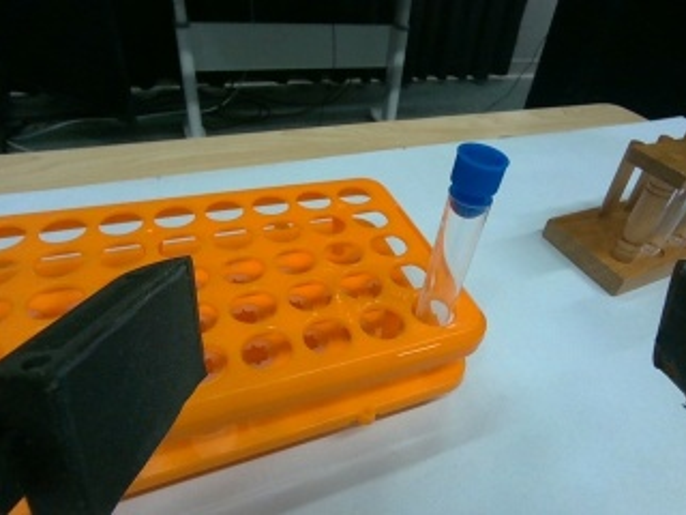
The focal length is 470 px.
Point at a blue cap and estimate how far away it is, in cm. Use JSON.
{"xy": [479, 166], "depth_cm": 14.0}
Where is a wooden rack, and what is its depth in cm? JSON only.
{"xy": [599, 234], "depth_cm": 31.5}
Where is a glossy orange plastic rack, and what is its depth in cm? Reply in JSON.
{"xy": [324, 359], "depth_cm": 16.5}
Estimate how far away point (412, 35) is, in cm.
223.3
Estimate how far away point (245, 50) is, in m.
1.580
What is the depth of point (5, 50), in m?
1.531
